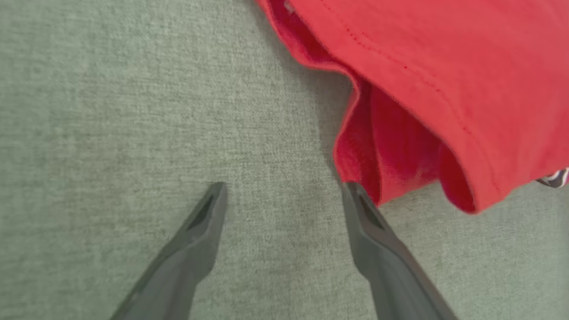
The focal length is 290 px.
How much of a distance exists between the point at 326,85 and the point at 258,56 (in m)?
0.030

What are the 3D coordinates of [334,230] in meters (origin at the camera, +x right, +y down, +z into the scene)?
(0.019, 0.028, 0.114)

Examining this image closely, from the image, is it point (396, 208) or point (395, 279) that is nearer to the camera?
point (395, 279)

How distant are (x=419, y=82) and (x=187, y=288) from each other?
9.2cm

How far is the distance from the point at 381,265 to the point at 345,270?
0.046m

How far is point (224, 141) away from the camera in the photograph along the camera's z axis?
0.324 feet

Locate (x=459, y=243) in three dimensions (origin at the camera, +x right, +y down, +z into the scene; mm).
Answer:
(89, 43, 146)

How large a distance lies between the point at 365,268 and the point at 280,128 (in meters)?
0.055

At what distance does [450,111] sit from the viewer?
0.092m

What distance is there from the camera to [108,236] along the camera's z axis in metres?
0.082

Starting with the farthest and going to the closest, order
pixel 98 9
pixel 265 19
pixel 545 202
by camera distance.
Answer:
1. pixel 545 202
2. pixel 265 19
3. pixel 98 9

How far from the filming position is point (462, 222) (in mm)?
148

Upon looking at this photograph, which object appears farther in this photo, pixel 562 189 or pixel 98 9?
pixel 562 189

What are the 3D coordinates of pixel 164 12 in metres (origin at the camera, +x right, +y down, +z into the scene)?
(-0.040, -0.050, 0.096)

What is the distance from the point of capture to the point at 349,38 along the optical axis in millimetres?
101

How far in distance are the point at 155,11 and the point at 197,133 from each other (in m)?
0.044

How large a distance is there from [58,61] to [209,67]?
1.74 inches

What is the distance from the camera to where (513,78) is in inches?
4.03

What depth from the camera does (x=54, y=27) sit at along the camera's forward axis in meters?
0.083

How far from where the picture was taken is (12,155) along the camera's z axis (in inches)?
2.95

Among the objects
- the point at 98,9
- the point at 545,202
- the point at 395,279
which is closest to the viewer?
the point at 395,279

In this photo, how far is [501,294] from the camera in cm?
16.3
